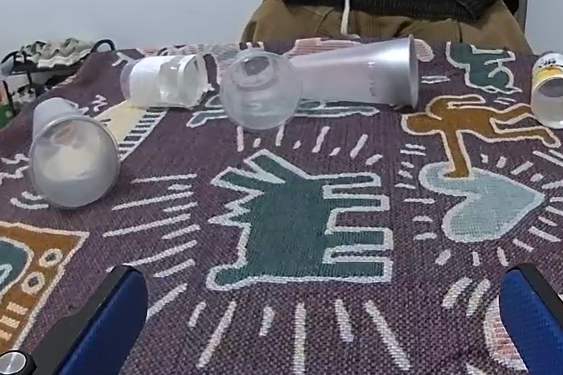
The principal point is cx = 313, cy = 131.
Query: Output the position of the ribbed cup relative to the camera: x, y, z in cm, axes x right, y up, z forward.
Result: -19.2, 7.8, 51.7
